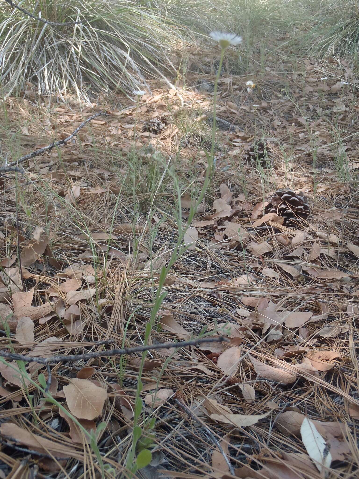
Input: How wide is the large open pine cone at 288,205 where the fingers would close on it (centimetres)? A rough figure will do. Digits only.
Output: 7
Input: In this picture, how far from the camera is the daisy flower head at 226,38 (centimetres)? A rough figure will do. Digits only.
Output: 30
